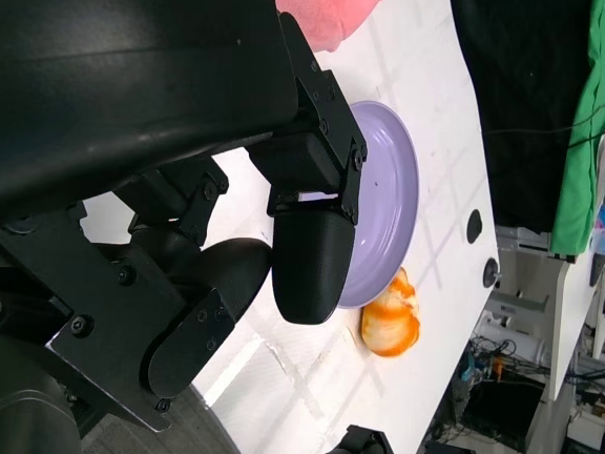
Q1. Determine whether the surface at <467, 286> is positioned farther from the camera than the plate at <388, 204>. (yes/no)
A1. yes

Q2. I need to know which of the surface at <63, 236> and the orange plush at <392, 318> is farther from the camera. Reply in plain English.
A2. In terms of distance to the camera, between the surface at <63, 236> and the orange plush at <392, 318> the larger belongs to the orange plush at <392, 318>.

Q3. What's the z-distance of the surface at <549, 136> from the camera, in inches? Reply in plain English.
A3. The surface at <549, 136> lies at roughly 33 in from the camera.

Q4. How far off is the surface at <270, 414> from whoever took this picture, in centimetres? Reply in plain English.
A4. The surface at <270, 414> has a depth from the camera of 38 cm.

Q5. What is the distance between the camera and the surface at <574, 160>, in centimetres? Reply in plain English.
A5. The depth of the surface at <574, 160> is 85 cm.

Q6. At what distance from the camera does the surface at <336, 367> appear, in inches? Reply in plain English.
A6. The depth of the surface at <336, 367> is 18 in.

